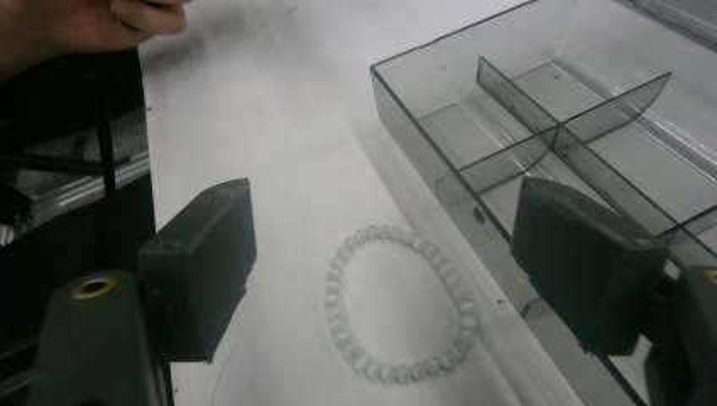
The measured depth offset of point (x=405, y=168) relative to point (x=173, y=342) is 122 millimetres.
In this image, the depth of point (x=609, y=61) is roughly 209 millimetres.
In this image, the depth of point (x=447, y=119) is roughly 203 millimetres.
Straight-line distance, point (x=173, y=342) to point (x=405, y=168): 142 millimetres.
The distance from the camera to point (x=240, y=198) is 91 millimetres.
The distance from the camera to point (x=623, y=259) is 65 millimetres.
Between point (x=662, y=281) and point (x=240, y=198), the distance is 89 millimetres.
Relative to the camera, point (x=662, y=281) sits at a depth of 65 millimetres.
